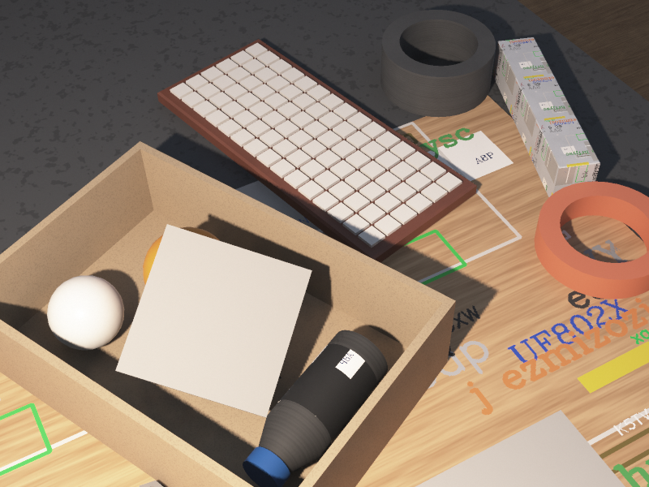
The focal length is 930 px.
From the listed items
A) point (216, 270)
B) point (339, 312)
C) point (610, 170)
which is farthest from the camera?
point (610, 170)

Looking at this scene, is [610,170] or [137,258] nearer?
[137,258]

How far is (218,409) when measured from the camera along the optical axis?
2.238 feet

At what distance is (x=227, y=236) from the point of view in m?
0.77

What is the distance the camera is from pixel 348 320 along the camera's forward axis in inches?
28.95

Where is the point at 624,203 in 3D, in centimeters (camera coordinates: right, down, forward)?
(25.4, -3.4, 79.1)

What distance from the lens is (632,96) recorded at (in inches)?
36.23

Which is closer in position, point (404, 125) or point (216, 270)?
point (216, 270)

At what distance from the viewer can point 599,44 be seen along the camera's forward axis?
2.53 metres

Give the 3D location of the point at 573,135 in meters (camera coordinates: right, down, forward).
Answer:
(0.219, -0.094, 0.818)

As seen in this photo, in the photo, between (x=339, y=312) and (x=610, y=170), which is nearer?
(x=339, y=312)

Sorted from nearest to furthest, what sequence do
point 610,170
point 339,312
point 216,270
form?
point 216,270 < point 339,312 < point 610,170

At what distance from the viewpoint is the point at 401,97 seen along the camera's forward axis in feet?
2.96

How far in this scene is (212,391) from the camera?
2.112ft

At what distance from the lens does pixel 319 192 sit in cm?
81.3

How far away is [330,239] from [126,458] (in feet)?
0.70

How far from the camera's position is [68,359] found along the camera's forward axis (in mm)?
715

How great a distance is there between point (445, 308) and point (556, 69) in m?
0.41

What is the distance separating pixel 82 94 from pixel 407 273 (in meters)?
0.39

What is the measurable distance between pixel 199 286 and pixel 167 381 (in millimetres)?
69

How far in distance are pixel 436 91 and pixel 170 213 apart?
10.89 inches

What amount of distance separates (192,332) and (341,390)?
11.1 centimetres

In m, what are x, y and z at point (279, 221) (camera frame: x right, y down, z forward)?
(-0.034, -0.017, 0.712)
